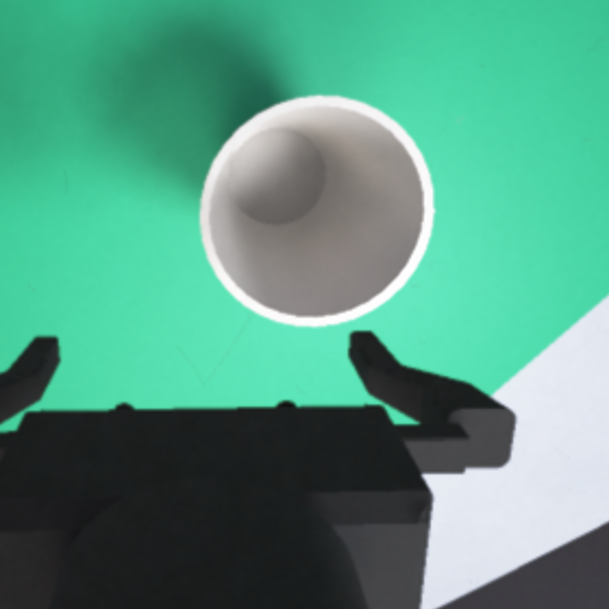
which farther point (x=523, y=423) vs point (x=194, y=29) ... point (x=523, y=423)
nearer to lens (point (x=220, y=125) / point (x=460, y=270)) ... point (x=220, y=125)
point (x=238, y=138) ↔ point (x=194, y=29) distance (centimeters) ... 11.7
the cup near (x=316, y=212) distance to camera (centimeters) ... 29.3
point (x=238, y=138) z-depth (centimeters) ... 18.2
